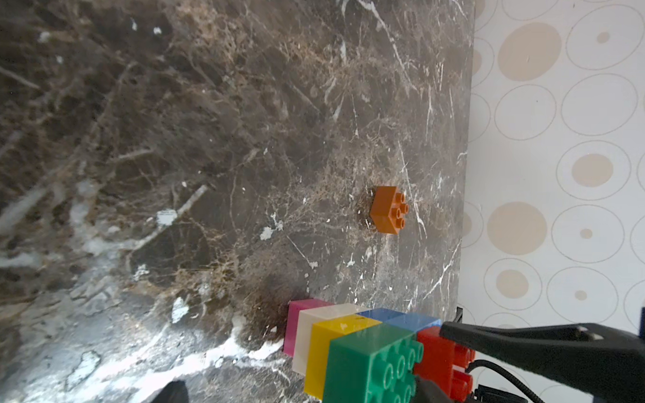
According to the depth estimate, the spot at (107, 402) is 111 mm from the camera.
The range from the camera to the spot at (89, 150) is 106 mm.
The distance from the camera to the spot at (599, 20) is 633 mm.
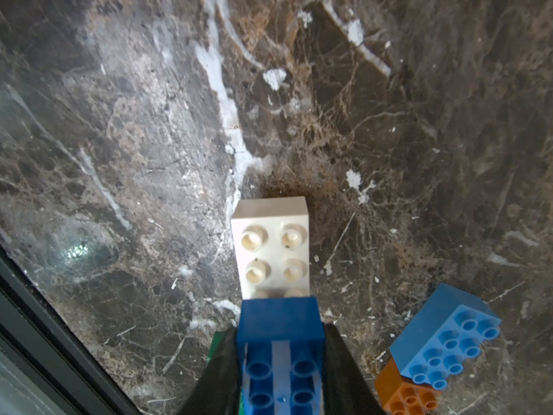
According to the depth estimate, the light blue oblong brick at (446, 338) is 141 mm from the camera.
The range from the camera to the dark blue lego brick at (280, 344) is 84 mm.
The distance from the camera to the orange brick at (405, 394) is 163 mm.
